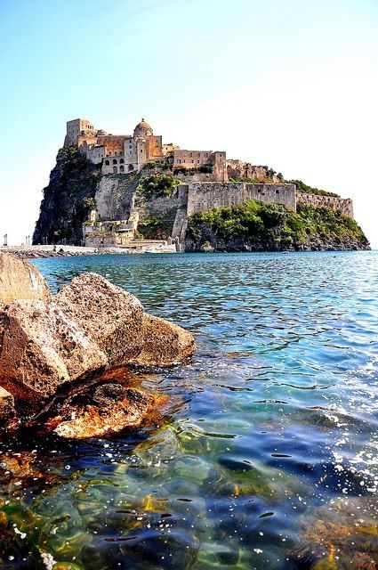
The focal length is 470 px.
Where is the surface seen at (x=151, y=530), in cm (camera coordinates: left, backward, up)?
(31, -397, -205)

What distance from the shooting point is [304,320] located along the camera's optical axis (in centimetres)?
1441

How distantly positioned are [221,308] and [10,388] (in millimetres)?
11801

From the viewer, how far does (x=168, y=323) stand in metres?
9.98

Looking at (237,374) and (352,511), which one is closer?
(352,511)

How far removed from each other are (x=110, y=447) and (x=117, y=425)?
2.02ft

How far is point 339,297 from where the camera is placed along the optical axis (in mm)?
20188

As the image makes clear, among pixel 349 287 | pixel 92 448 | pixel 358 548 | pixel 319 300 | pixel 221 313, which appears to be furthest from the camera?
pixel 349 287

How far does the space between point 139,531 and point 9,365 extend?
262 centimetres

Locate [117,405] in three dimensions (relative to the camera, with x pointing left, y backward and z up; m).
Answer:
(0.98, -6.54, -1.66)

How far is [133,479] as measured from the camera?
15.8 ft

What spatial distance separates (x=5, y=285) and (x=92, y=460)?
12.7 feet

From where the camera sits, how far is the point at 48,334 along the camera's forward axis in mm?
5926

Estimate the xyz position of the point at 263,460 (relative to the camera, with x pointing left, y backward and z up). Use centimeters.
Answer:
(-81, -516, -190)

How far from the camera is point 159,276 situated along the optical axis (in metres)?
32.9

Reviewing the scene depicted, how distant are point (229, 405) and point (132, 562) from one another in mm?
3469

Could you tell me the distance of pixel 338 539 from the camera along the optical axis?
382cm

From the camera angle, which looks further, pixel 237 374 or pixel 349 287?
pixel 349 287

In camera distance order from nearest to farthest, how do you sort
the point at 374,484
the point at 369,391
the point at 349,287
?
the point at 374,484 → the point at 369,391 → the point at 349,287

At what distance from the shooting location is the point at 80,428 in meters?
5.98

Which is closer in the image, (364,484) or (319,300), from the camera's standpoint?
(364,484)

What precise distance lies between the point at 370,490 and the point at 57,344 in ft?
12.8

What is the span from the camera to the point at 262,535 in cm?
389
